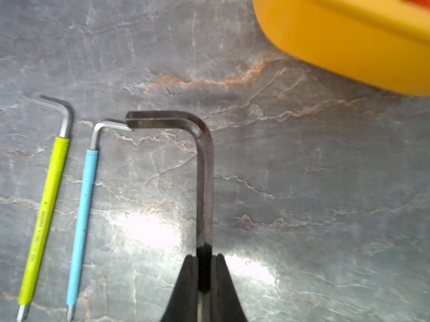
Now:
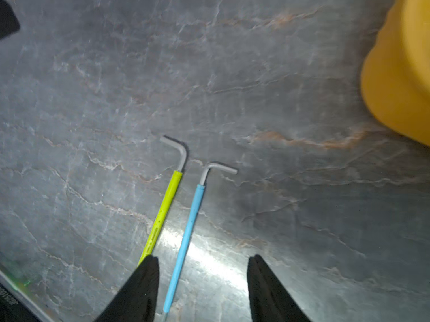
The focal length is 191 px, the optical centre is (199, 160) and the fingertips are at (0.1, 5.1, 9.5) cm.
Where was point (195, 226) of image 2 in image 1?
[94, 200]
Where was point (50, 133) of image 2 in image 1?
out of view
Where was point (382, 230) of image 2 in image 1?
[287, 166]
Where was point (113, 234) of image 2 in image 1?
out of view
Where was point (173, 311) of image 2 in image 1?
[81, 302]
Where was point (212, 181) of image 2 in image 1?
[106, 143]
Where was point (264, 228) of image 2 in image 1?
[171, 187]
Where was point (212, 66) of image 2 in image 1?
out of view
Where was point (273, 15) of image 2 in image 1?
out of view
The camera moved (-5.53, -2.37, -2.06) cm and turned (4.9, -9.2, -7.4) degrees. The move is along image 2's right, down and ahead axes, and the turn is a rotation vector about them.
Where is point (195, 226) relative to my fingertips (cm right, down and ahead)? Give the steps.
Match in image 1: (94, 200)
Lens distortion: small
With the camera's turn undone = (94, 200) rotated by (-4.9, 9.2, 7.4) degrees = (125, 202)
Parallax in x = 125 − 195 = -70 px
Pixels from centre = 125 − 199 = -74 px
Depth = (focal length × move right − pixels from centre × move ahead) ÷ parallax = (191 × (-5.53) − (-74) × (-2.06)) ÷ (-70) = (-1056.23 − 152.44) ÷ (-70) = -1208.67 ÷ (-70) = 17.3 cm
Right of the camera ≈ -0.3 cm
Down from the camera ≈ 5.6 cm
From the fingertips = (right, down, depth) − fingertips = (-0.3, 5.6, 17.3) − (0.1, 5.1, 9.5) = (-0.4, 0.5, 7.8) cm
Would closing now pinch that exact spot? no
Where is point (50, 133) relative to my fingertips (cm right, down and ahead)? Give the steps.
Match in image 1: out of view, so can't triangulate
Depth by eye ≈ 22.3 cm
Right of the camera ≈ -17.5 cm
Down from the camera ≈ -3.0 cm
From the fingertips = (right, down, depth) − fingertips = (-17.5, -3.0, 22.3) − (0.1, 5.1, 9.5) = (-17.6, -8.1, 12.8) cm
Would closing now pinch that exact spot? no
